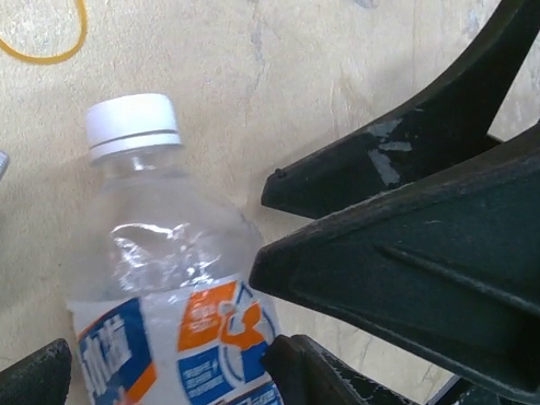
> If you covered the right half of this photo with your hand, would most of the white cap at [130, 120] still be visible?
Yes
> If x were measured rightward from the left edge, which of the bottle at [175, 325] and the image centre would have the higher x, the centre or the object?
The centre
> For a narrow frame that holds only half the photo, right or left, which half should go in so the white cap at [130, 120] is excluded?
Right
